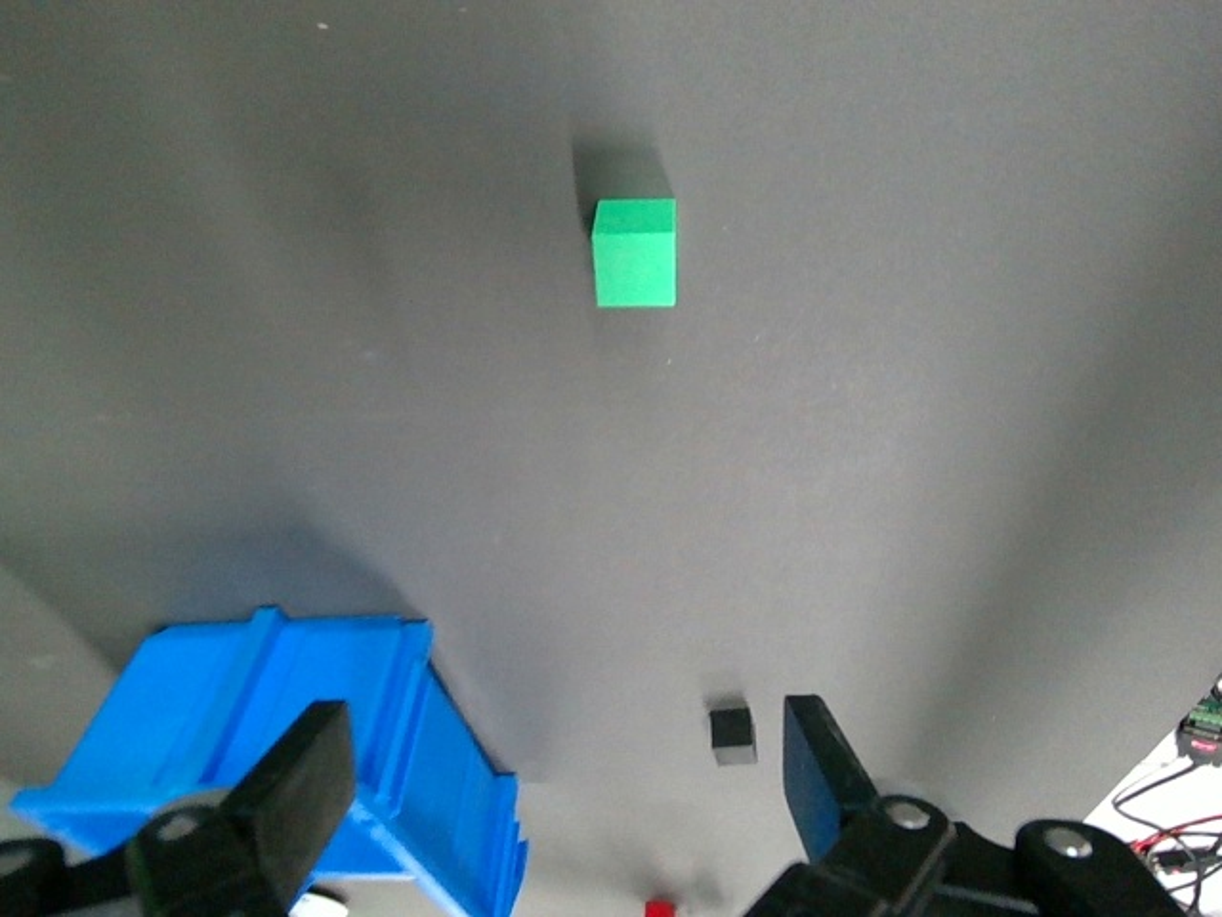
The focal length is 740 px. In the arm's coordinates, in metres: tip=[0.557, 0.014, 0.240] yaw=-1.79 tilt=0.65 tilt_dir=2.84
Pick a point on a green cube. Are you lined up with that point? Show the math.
Green cube: at (634, 230)
Where the gripper would land, going straight down: (618, 278)
Offset right in the image ~ 0.007 m
Offset up in the image ~ 0.021 m
Image right, in the arm's axes = (cos(yaw), sin(yaw)) = (cos(-1.79), sin(-1.79)) = (-0.217, -0.976)
Image up, in the arm's axes = (-sin(yaw), cos(yaw)) = (0.976, -0.217)
Move = offset right * image right + offset up * image up = 0.007 * (-0.217, -0.976) + 0.021 * (0.976, -0.217) = (0.019, -0.011) m
Goal = tip + move = (0.557, 0.014) + (0.019, -0.011) = (0.576, 0.003) m
Length of the move = sqrt(0.019**2 + (-0.011)**2) = 0.022 m
Lined up (within 0.02 m)? 0.022 >= 0.02, so no
